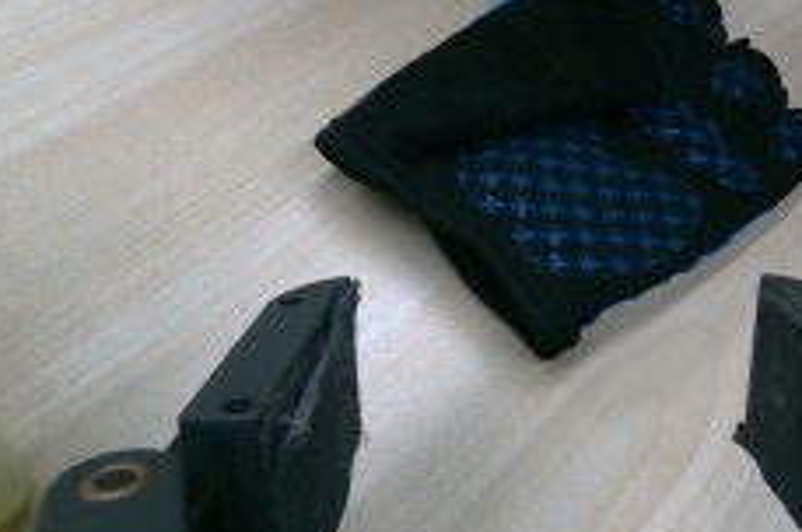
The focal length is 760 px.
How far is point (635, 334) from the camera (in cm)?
16.2
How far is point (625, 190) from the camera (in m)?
0.168
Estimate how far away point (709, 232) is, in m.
0.169
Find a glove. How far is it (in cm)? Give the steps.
Location: (586, 141)
Opposite edges: (479, 21), (674, 272)
Span in pixels = sqrt((674 - 479)**2 + (272 - 21)**2) = 318 px
Actual span ~ 7.4 cm
Depth = focal length * actual span / span in pixels = 760 * 7.4 / 318 = 17.7 cm
